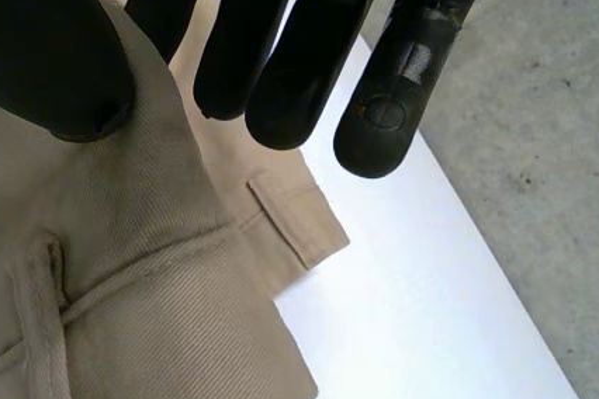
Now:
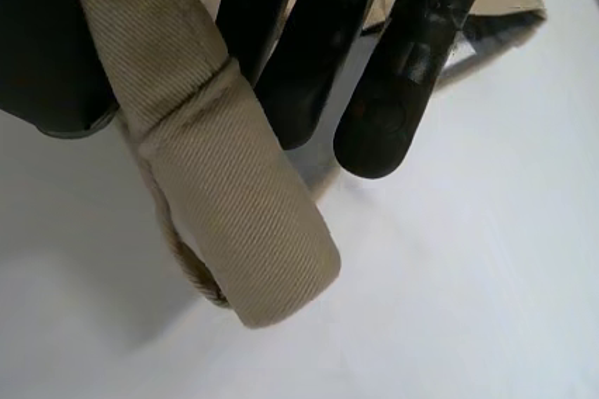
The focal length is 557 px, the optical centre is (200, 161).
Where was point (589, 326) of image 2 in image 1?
out of view
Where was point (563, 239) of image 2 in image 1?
[421, 382]
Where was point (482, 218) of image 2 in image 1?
[347, 363]
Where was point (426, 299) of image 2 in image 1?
out of view
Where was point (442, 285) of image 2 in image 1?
out of view
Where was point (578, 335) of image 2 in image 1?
out of view
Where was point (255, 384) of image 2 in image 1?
out of view
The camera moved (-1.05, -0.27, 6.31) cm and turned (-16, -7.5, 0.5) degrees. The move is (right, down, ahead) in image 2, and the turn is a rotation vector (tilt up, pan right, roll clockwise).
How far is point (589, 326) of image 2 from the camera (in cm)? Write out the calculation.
In image 1: out of view, so can't triangulate
Depth by eye ≈ 32.5 cm
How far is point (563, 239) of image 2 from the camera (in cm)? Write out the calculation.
In image 1: (421, 382)
Lens distortion: small
Without the rotation = (421, 382) rotated by (16, 7.5, -0.5) degrees = (493, 222)
Parallax in x = 493 - 563 = -70 px
Pixels from centre = 493 - 200 = 293 px
Depth = (focal length * move right - pixels from centre * move ahead) / parallax = (557 * (-1.05) - 293 * 6.31) / (-70) = (-584.85 - 1848.83) / (-70) = -2433.68 / (-70) = 34.8 cm
